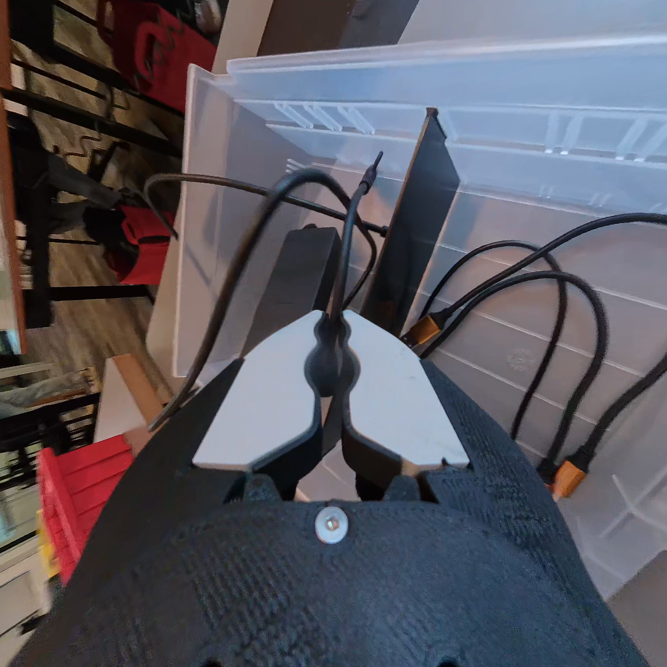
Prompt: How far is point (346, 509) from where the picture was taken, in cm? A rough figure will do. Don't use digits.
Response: Five centimetres

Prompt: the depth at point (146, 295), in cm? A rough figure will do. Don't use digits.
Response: Two hundred seven centimetres

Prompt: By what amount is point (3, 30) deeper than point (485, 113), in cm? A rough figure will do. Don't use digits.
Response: Sixty-eight centimetres

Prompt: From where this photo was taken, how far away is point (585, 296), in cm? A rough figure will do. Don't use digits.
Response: Fifteen centimetres

